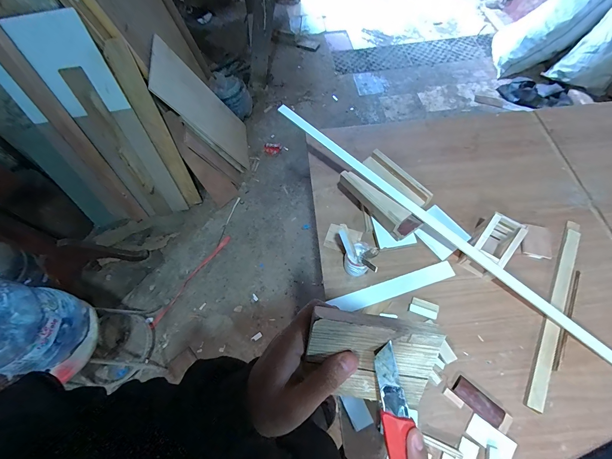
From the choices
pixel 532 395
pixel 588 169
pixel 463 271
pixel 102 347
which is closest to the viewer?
pixel 532 395

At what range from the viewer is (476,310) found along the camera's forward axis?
0.695 meters

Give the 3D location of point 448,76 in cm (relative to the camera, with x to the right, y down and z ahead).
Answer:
(111.1, -119.2, 221.4)

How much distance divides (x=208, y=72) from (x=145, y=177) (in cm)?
83.1

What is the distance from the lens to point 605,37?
1831mm

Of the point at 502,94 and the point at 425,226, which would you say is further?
the point at 502,94

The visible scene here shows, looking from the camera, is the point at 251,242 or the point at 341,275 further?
the point at 251,242

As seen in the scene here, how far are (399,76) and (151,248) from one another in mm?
2136

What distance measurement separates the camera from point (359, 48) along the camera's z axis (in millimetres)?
2392

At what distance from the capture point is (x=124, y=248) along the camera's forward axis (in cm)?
166.1

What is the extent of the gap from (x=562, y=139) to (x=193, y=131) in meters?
1.542

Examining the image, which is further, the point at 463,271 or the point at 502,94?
the point at 502,94

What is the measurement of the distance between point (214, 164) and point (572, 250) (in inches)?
62.22

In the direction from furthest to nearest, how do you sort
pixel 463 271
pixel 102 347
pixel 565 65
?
1. pixel 565 65
2. pixel 102 347
3. pixel 463 271

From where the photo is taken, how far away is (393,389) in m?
0.232

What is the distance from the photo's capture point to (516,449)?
56.6cm

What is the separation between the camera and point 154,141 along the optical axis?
144.6cm

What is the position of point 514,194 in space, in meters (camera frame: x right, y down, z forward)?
(0.613, -0.102, 0.836)

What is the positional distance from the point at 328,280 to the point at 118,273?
1404 mm

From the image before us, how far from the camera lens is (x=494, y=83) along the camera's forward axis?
2148 mm

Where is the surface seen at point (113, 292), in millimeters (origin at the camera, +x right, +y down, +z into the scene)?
(-1076, 354, 1583)

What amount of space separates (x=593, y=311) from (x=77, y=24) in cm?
179.2

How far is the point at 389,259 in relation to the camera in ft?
2.462
